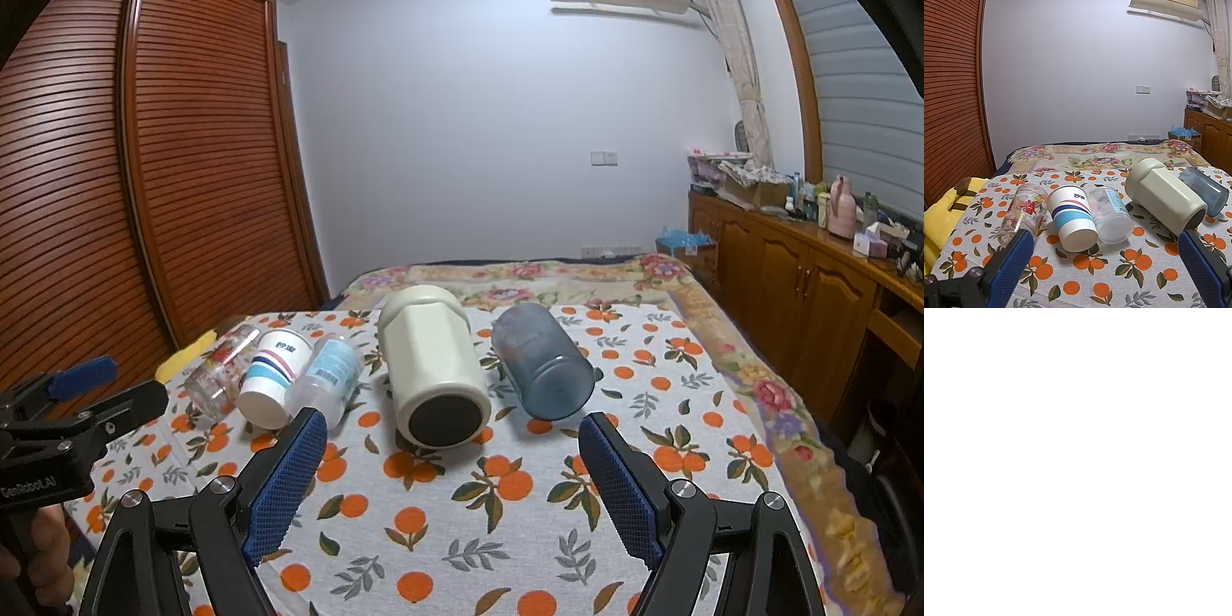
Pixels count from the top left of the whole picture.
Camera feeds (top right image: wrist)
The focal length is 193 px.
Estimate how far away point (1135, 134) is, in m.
2.310
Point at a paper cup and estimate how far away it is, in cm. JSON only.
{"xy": [1072, 218], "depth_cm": 24.7}
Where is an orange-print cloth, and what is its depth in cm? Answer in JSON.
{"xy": [1102, 287], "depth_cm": 21.0}
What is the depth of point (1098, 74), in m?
1.892
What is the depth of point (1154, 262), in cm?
24.4
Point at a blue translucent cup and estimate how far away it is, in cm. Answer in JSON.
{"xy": [1205, 191], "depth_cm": 31.9}
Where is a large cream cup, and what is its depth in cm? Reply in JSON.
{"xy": [1166, 198], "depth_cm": 27.9}
